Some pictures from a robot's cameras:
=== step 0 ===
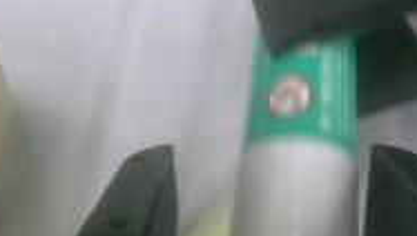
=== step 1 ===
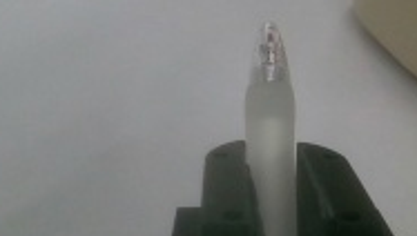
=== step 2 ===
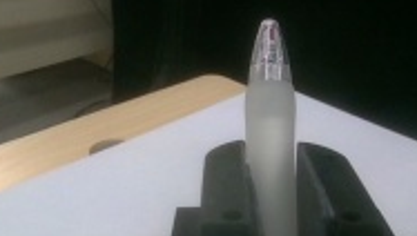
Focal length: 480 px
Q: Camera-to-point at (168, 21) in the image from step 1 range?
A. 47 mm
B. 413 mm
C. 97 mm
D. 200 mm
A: D
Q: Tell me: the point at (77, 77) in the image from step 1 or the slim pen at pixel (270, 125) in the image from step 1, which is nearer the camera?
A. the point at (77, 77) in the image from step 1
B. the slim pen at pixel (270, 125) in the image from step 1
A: B
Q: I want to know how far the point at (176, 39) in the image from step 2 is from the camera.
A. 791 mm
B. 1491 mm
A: B
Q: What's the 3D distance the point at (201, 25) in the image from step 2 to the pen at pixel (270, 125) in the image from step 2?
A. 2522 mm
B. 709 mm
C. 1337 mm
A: C
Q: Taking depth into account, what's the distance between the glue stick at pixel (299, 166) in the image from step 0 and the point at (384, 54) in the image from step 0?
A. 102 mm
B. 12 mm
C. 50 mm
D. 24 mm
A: C
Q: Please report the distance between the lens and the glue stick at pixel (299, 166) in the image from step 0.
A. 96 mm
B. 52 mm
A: A
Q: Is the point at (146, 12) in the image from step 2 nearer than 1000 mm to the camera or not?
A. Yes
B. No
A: B
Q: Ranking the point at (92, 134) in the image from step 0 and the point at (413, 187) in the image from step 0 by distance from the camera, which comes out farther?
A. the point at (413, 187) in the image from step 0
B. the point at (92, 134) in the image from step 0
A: B
